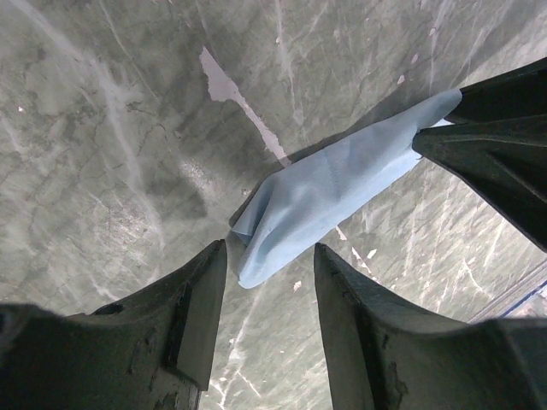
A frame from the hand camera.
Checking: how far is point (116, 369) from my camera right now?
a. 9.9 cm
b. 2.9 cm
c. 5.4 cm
c
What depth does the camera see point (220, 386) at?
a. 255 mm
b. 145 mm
a
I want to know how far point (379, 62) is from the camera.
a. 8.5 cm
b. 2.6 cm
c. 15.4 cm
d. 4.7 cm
c
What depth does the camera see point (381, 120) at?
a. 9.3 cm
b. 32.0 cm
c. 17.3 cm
c
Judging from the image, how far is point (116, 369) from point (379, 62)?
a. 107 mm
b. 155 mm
b
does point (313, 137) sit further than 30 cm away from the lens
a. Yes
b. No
b
